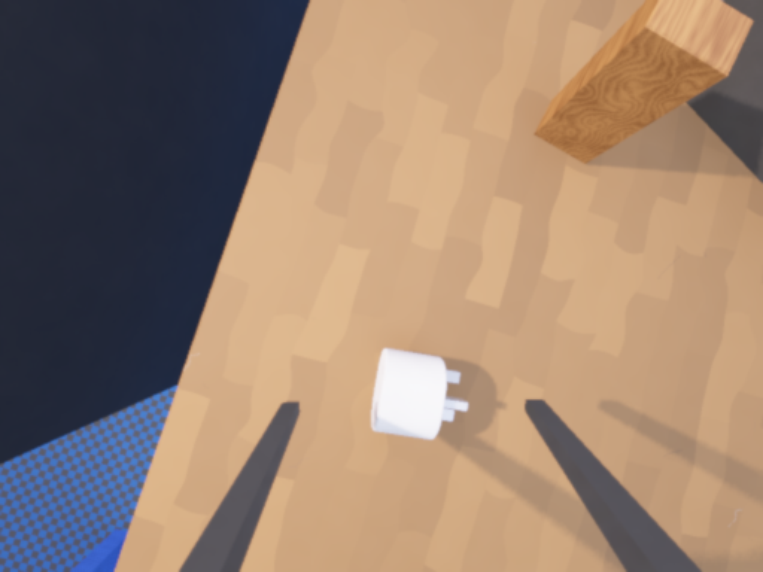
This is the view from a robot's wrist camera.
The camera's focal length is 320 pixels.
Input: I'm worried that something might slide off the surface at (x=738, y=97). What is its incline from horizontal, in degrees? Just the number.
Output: 90
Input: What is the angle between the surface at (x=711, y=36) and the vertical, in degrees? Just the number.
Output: 90
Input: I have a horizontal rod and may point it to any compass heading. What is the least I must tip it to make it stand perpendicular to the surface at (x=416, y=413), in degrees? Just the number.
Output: 85
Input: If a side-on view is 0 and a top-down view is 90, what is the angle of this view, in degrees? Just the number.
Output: 85
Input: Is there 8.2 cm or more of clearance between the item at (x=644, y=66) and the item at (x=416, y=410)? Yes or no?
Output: Yes
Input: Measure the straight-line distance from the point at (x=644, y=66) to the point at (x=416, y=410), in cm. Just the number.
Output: 18.9
